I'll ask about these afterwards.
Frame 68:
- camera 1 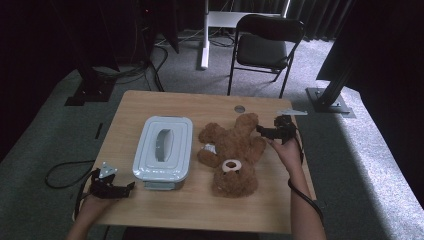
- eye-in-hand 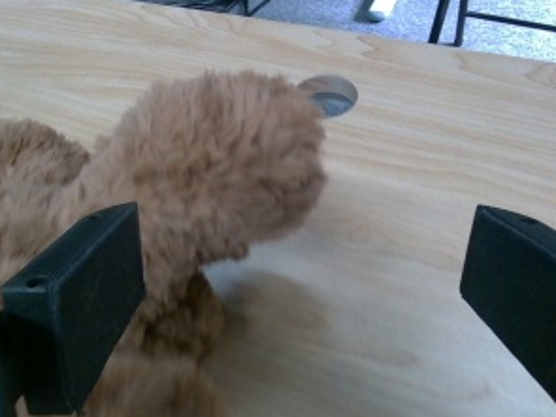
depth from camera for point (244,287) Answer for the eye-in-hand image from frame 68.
23cm.
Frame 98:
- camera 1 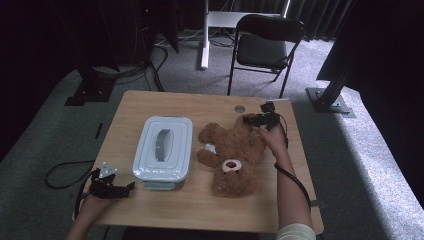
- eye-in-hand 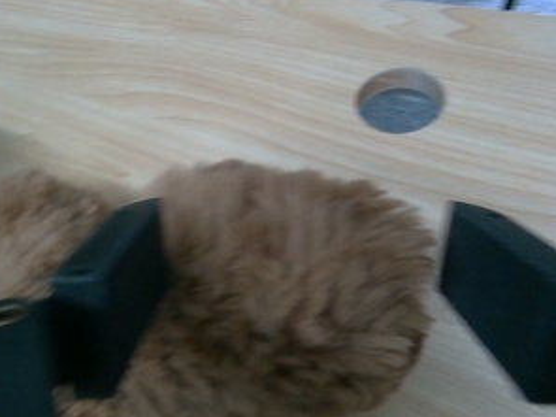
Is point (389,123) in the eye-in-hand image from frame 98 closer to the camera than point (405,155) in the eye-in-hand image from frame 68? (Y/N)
Y.
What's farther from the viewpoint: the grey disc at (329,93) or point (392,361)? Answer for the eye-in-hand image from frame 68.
The grey disc at (329,93).
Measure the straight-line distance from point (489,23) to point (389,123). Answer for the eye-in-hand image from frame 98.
9cm.
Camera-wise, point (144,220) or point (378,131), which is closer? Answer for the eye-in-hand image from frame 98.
Point (144,220).
